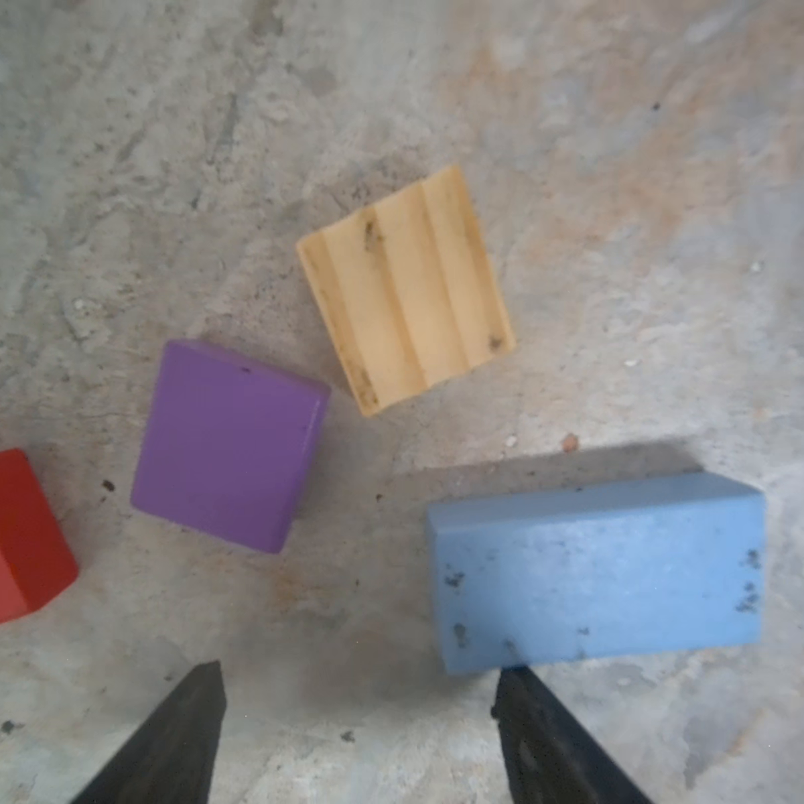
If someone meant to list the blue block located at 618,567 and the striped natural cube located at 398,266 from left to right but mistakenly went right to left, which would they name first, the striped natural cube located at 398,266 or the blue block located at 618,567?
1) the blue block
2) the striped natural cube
1) the blue block

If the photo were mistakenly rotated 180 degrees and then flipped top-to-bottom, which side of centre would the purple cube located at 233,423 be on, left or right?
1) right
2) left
1) right

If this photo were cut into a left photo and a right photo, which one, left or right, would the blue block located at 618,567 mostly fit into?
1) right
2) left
1) right

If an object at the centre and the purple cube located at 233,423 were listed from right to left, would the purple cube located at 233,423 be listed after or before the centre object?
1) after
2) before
1) after

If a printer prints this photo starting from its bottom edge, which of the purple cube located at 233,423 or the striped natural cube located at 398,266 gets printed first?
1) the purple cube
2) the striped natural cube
1) the purple cube

